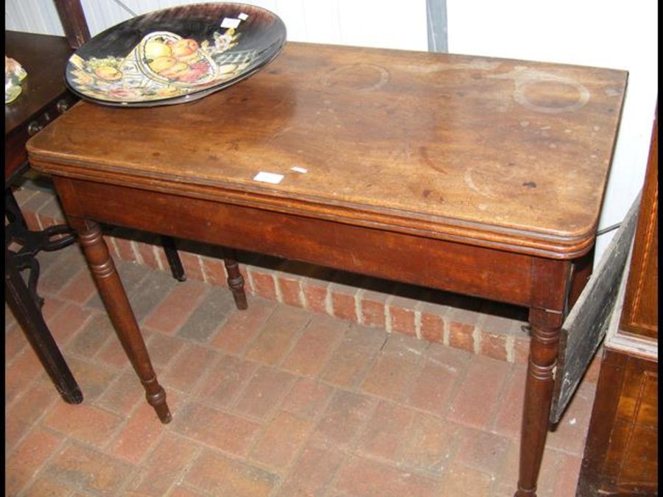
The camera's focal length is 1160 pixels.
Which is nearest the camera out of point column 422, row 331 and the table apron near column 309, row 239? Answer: The table apron near column 309, row 239.
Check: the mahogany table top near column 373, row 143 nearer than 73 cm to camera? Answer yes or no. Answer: No.
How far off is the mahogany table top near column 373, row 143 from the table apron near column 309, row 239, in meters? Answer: 0.178 m.
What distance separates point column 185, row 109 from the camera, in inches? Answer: 77.3 in.
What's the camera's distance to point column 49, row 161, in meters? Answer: 1.893 m.
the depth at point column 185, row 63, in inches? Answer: 79.9 in.
